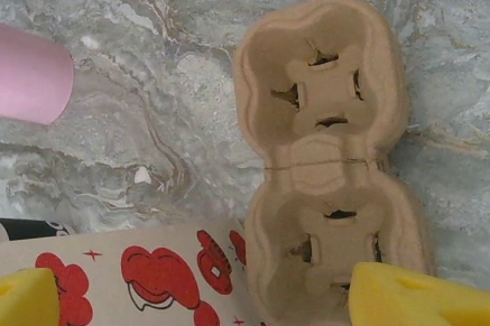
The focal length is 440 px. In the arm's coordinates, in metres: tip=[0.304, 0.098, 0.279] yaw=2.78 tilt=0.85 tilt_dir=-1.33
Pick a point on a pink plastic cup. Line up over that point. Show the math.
Pink plastic cup: at (1, 75)
Where the gripper would land: (381, 241)
Gap right in the image ≈ -0.346 m
Gap up in the image ≈ 0.162 m
Image right, in the arm's axes = (cos(yaw), sin(yaw)) = (cos(2.78), sin(2.78)) = (-0.935, 0.354)
Image up, in the arm's axes = (-sin(yaw), cos(yaw)) = (-0.354, -0.935)
Move = gap right * image right + gap up * image up = -0.346 * (-0.935, 0.354) + 0.162 * (-0.354, -0.935) = (0.266, -0.274) m
Target = tip + move = (0.304, 0.098) + (0.266, -0.274) = (0.570, -0.176) m
Length of the move = sqrt(0.266^2 + (-0.274)^2) = 0.382 m
Lined up already (within 0.02 m)? 0.382 >= 0.02, so no
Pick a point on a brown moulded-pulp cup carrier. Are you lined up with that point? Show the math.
Brown moulded-pulp cup carrier: at (321, 176)
Where the gripper would land: (381, 241)
Gap right in the image ≈ -0.030 m
Gap up in the image ≈ 0.039 m
Image right, in the arm's axes = (cos(yaw), sin(yaw)) = (cos(2.78), sin(2.78)) = (-0.935, 0.354)
Image up, in the arm's axes = (-sin(yaw), cos(yaw)) = (-0.354, -0.935)
Move = gap right * image right + gap up * image up = -0.030 * (-0.935, 0.354) + 0.039 * (-0.354, -0.935) = (0.014, -0.047) m
Target = tip + move = (0.304, 0.098) + (0.014, -0.047) = (0.318, 0.051) m
Length of the move = sqrt(0.014^2 + (-0.047)^2) = 0.049 m
Lined up (within 0.02 m)? 0.049 >= 0.02, so no
